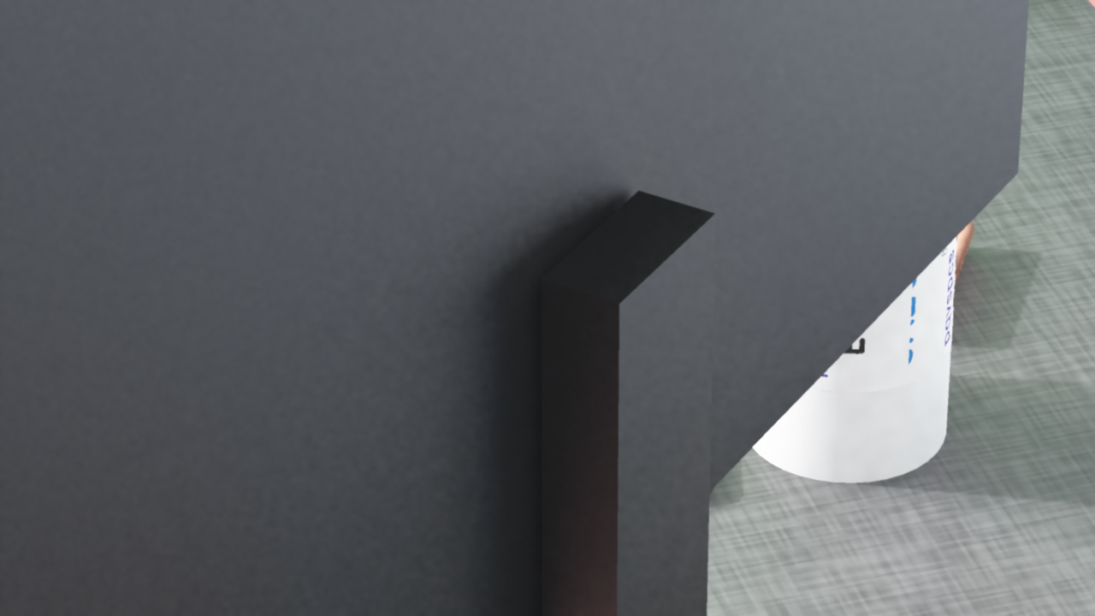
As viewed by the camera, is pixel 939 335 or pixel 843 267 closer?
pixel 843 267

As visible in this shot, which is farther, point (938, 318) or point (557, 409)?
point (938, 318)

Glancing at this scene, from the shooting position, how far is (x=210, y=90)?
3.465 feet

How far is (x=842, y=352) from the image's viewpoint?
145.2 cm

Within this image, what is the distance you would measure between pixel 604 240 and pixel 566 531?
0.285 ft

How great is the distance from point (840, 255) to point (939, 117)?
7.2 cm

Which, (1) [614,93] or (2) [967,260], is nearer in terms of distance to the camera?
(1) [614,93]

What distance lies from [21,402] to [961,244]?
78.6 cm

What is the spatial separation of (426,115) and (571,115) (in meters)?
0.08

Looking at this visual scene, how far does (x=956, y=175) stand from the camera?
1.50 meters

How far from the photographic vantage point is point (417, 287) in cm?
117.7

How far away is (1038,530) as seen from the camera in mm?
1618

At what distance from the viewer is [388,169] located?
1.15 m

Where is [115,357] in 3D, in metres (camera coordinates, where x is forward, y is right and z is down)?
(1.052, -0.102, 0.012)

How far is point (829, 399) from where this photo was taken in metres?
1.62

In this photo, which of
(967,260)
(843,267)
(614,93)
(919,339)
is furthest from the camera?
(967,260)

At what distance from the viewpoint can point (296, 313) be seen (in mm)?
1123

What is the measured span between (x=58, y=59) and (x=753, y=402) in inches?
17.60

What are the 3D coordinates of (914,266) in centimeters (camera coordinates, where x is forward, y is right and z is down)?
(148.7, 12.2, -1.4)

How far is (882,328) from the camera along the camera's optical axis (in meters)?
1.61

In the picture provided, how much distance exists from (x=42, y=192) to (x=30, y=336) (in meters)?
0.04

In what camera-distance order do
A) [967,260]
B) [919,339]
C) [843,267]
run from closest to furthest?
[843,267]
[919,339]
[967,260]

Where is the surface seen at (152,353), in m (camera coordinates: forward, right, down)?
(1.067, -0.094, 0.011)
